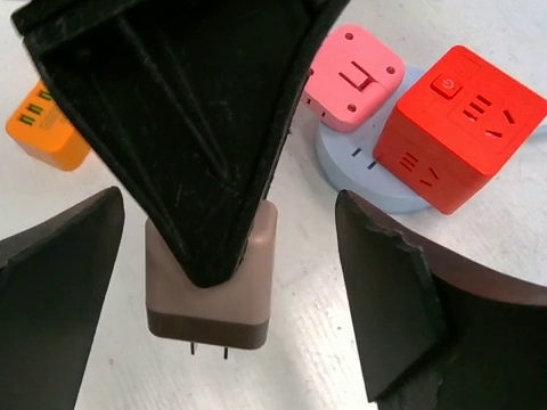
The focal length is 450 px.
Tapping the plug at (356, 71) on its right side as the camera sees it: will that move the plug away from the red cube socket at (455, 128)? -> yes
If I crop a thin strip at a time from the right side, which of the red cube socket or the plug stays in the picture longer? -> the plug
